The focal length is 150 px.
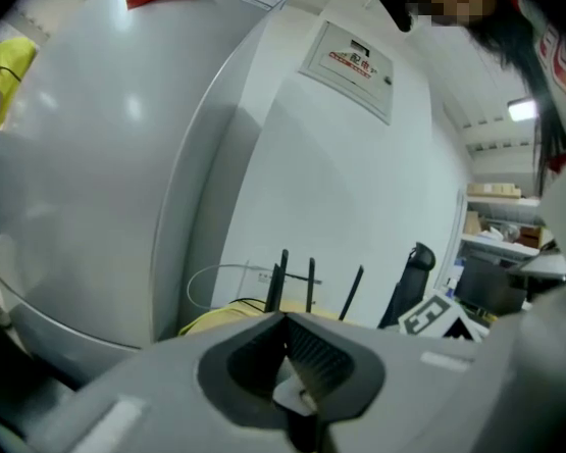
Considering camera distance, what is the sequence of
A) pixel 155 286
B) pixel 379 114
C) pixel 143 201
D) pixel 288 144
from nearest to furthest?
pixel 143 201 → pixel 155 286 → pixel 288 144 → pixel 379 114

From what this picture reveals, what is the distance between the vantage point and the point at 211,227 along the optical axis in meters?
0.638

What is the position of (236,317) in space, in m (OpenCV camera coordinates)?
(-0.113, 0.222, 0.327)

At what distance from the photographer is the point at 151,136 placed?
14.7cm

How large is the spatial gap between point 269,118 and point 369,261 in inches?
27.21

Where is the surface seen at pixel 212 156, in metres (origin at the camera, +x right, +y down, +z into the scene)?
(-0.266, -0.272, 0.533)

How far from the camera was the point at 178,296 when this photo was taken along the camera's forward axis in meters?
0.566

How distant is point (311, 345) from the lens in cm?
7.1

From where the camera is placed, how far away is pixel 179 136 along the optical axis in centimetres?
16.3

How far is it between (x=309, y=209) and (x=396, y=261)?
1.768ft

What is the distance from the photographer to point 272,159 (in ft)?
1.615

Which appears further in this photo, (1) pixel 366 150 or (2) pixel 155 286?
(1) pixel 366 150

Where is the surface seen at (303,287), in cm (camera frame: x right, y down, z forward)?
(7.7, 22.5, 54.4)

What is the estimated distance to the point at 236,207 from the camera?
0.485 meters

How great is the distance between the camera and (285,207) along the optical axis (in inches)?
20.42

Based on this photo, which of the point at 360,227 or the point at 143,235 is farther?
the point at 360,227

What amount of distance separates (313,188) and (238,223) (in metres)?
0.287

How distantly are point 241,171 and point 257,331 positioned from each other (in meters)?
0.668

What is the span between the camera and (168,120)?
15.2 centimetres

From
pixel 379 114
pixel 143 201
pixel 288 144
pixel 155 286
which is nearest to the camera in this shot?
pixel 143 201

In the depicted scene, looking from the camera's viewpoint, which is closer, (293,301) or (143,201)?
(143,201)

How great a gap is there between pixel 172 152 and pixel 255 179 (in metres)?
0.334

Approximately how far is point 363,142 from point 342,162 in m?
0.149
